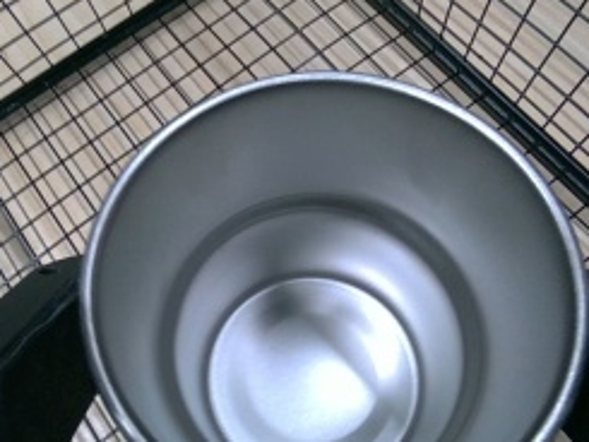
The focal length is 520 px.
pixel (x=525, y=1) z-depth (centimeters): 21.3
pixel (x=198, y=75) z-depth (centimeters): 20.7
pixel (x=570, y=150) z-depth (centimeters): 19.1
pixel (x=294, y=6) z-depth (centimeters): 21.7
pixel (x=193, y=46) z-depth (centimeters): 21.2
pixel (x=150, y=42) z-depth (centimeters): 21.3
